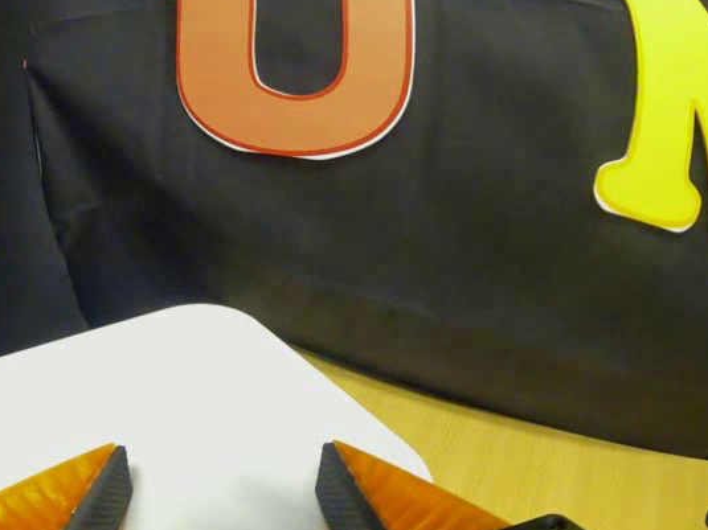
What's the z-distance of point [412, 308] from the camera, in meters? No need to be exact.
0.42
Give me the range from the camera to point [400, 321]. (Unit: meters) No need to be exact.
0.43
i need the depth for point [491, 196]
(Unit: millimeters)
345
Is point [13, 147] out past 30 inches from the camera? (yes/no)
no
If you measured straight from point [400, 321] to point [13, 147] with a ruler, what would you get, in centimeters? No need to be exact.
59
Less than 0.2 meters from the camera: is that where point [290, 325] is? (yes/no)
no
